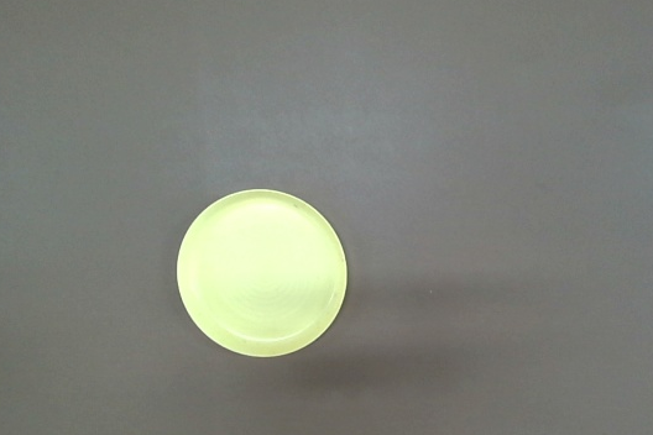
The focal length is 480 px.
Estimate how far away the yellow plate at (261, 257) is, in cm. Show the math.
True span ≈ 18.7 cm
Opposite edges: (185, 234), (338, 311)
Apparent span = sqrt((338 - 185)^2 + (311 - 234)^2) = 171 px
Depth = focal length * true span / apparent span = 480 * 18.7 / 171 = 52.5 cm
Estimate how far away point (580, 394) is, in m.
0.570
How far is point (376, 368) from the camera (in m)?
0.561
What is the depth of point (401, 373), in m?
0.563
